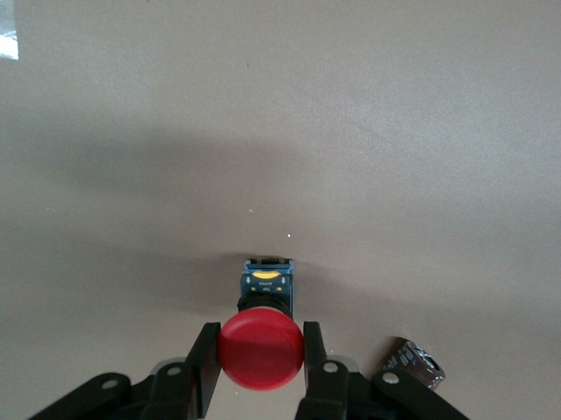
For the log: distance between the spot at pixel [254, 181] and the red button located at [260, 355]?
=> 101 millimeters
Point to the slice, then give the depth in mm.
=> no slice in view
